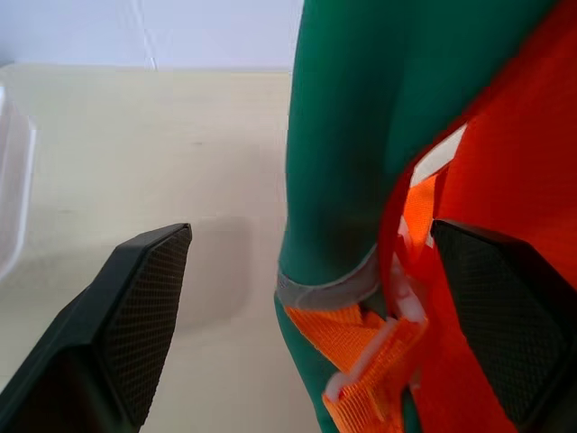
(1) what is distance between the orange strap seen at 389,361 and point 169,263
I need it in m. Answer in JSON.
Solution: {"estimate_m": 0.071}
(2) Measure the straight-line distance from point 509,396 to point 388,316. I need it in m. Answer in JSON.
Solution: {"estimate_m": 0.045}
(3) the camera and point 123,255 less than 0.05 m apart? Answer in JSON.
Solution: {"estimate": false}
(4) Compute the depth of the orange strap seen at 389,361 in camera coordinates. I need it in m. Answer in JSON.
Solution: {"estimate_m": 0.107}
